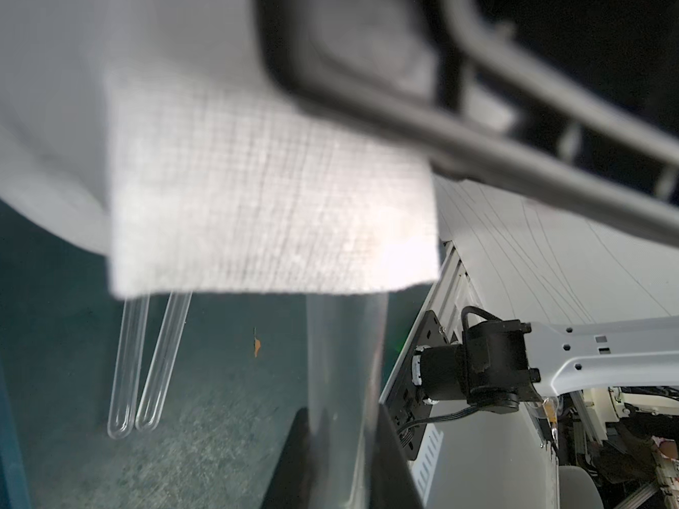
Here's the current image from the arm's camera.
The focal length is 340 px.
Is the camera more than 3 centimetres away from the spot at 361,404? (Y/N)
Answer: Y
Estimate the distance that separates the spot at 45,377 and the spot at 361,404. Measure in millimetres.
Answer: 209 millimetres
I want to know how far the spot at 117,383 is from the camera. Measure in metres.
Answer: 0.214 metres
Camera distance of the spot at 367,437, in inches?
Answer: 2.9 inches
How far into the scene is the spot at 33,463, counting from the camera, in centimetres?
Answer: 17.9 centimetres
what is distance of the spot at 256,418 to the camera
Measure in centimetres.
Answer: 27.9 centimetres
